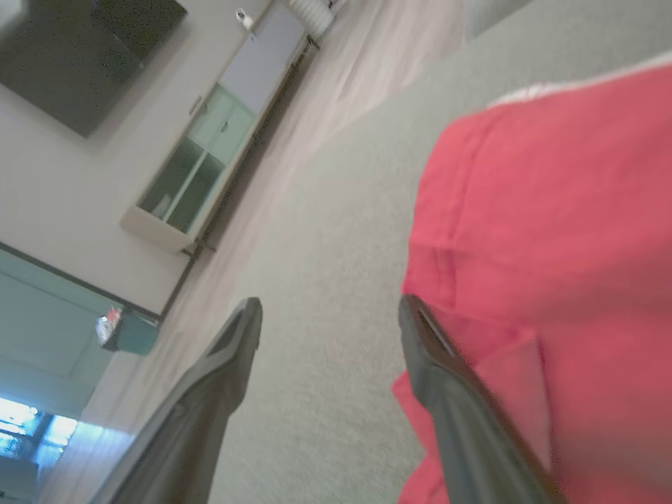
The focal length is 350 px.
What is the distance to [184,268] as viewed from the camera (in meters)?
2.173

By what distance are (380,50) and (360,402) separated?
73.76 inches

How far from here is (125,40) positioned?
83.83 inches

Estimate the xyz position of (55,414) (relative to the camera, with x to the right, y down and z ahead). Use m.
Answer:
(-1.788, 1.028, 2.020)

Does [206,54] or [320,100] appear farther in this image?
[206,54]

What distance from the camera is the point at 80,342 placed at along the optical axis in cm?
210.5

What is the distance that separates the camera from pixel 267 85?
2458mm

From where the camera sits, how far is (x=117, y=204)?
1998mm

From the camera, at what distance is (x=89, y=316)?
213.6 centimetres

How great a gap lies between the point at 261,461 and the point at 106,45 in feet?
8.651

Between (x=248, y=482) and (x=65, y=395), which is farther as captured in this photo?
(x=65, y=395)

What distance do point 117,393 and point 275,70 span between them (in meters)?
2.364

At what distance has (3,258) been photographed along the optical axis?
5.868 feet

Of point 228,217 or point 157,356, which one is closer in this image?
point 157,356

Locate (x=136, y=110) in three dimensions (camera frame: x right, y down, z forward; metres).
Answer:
(-1.248, -0.884, 2.166)

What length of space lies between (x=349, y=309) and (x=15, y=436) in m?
3.201

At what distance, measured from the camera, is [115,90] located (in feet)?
6.703
